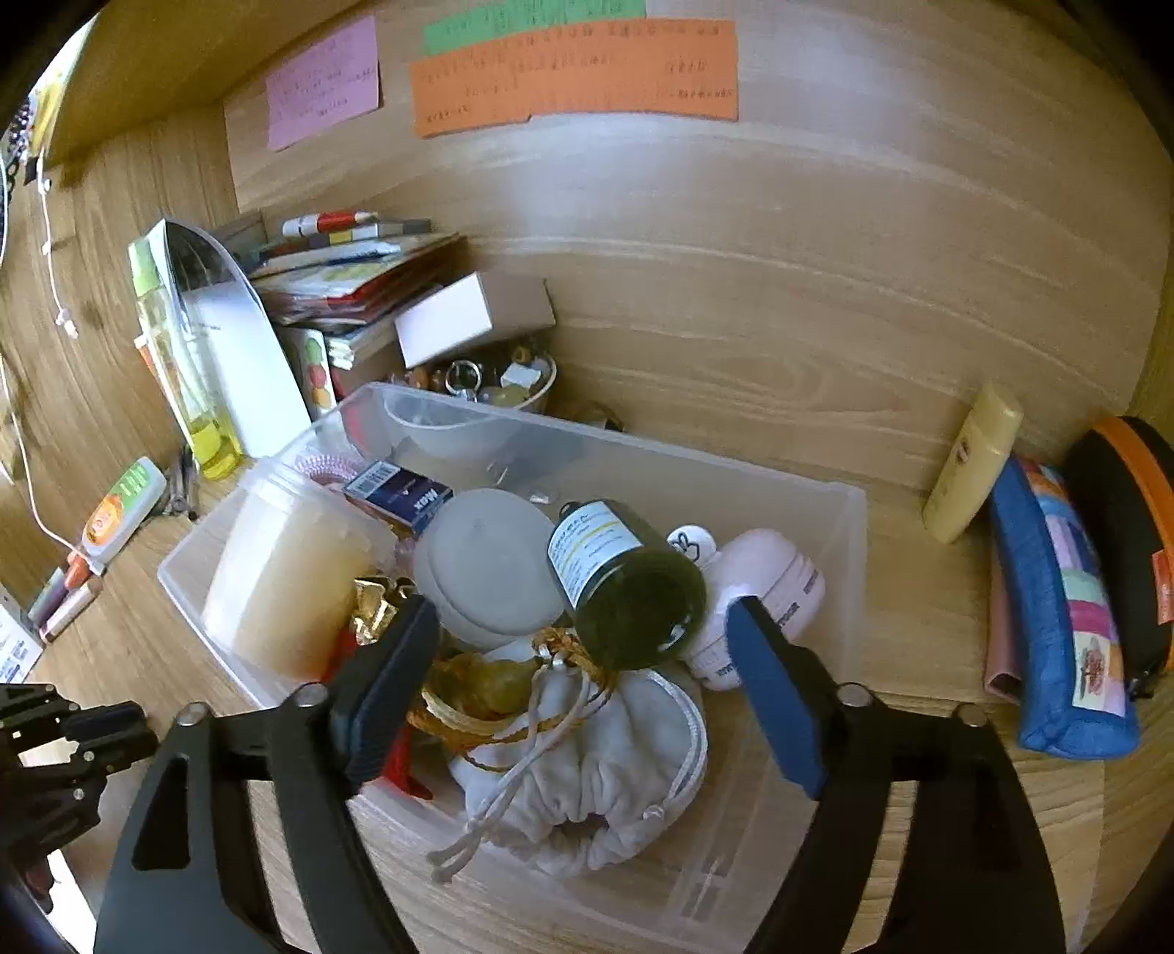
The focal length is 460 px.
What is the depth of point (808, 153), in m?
0.163
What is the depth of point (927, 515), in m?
0.230
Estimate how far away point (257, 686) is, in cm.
10.1
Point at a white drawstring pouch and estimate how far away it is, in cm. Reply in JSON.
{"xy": [610, 764], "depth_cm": 10.9}
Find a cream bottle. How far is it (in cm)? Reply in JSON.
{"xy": [969, 470], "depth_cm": 18.5}
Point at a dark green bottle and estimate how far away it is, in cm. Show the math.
Pixel: (632, 588)
Edges: (566, 603), (685, 555)
Apparent size = √((685 − 566)² + (603 − 555)²) = 128 px
True size ≈ 3.7 cm
Distance from the camera = focal length × true size ÷ apparent size = 460 × 3.7 ÷ 128 = 13.3 cm
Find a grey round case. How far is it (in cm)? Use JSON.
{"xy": [489, 562], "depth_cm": 17.4}
